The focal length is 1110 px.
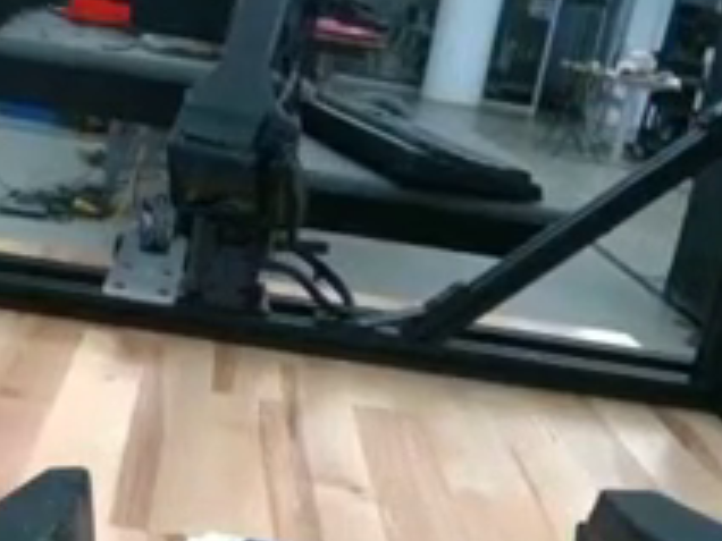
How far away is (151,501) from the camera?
1.643 feet

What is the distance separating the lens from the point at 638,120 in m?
4.207

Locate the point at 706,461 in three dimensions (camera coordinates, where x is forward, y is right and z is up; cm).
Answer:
(68.1, 20.5, -11.6)

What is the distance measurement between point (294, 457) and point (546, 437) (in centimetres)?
17.2

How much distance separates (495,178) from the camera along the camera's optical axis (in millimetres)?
999

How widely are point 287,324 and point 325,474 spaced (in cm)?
18.7

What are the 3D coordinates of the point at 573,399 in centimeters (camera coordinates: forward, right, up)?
(73.8, 13.7, -8.6)

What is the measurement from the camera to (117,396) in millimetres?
606

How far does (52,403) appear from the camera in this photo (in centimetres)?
58.1

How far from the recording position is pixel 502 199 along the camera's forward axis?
100.4 cm

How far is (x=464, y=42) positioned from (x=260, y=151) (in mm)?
3724

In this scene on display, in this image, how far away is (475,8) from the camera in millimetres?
4300

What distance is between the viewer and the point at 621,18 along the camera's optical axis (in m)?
4.290

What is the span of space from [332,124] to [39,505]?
36.15 inches

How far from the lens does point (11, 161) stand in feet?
11.517

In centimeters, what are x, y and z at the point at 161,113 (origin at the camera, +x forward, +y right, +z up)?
(94.4, -17.3, 13.4)
